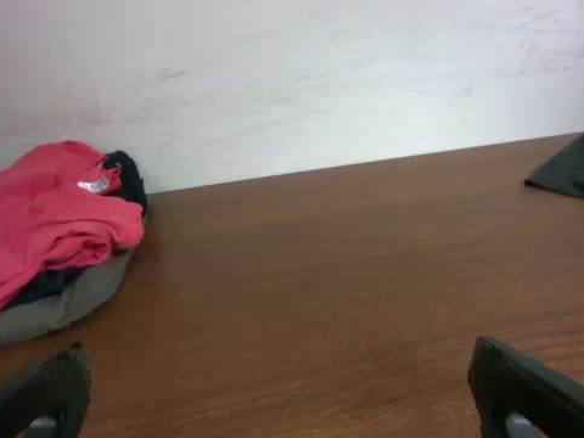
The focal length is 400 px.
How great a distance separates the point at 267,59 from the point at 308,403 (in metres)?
0.455

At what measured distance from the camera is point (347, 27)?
1.831 ft

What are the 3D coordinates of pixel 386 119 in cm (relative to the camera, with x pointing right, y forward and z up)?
(15.0, 63.4, 15.8)

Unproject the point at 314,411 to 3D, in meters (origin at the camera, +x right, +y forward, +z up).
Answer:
(0.016, 0.273, -0.134)

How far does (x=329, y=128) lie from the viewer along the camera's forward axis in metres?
0.622

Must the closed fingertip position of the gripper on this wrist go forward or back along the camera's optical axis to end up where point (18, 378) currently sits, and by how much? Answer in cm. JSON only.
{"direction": "back", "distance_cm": 2.3}

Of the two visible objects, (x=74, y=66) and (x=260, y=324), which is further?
(x=74, y=66)

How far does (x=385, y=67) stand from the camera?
595 millimetres

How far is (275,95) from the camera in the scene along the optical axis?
583 mm

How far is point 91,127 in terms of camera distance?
0.554 metres

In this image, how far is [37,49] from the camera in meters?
0.498

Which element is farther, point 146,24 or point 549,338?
point 146,24

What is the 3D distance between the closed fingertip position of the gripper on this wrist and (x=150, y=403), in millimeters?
239

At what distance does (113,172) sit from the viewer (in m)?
0.512

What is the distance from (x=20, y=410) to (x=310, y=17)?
57.2 cm

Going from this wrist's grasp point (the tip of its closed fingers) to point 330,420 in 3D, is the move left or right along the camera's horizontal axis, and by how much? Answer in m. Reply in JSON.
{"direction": "right", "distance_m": 0.029}

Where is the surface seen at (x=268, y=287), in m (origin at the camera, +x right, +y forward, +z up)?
(-0.024, 0.394, -0.069)

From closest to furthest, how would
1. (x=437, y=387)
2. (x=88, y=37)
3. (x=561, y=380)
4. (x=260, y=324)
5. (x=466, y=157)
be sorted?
(x=561, y=380), (x=437, y=387), (x=260, y=324), (x=88, y=37), (x=466, y=157)

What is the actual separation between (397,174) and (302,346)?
1.202 ft

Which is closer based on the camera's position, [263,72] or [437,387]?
[437,387]

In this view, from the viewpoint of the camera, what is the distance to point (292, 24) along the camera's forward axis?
0.543m

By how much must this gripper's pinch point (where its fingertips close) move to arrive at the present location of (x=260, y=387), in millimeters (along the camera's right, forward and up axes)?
(-20, 198, -92)

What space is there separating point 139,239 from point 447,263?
12.82 inches

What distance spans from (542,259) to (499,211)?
0.104 meters

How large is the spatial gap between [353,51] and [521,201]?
1.010 feet

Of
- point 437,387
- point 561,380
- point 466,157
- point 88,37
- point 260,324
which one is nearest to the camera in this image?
point 561,380

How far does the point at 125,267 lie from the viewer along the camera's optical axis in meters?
0.441
